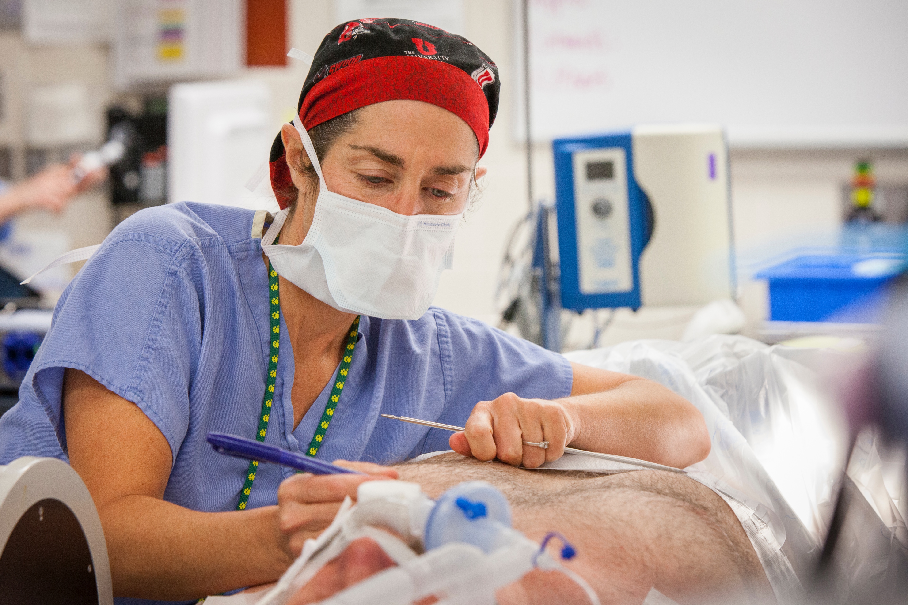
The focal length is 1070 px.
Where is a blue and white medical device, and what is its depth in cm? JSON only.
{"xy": [638, 222], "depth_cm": 175.6}
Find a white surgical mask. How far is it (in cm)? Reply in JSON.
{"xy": [365, 254], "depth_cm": 106.8}
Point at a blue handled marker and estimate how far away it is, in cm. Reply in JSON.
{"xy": [271, 454], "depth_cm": 76.0}
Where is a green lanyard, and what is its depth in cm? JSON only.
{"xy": [272, 379], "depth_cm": 104.4}
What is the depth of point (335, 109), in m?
1.050
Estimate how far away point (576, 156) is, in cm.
174.8
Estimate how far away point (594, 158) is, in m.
1.751
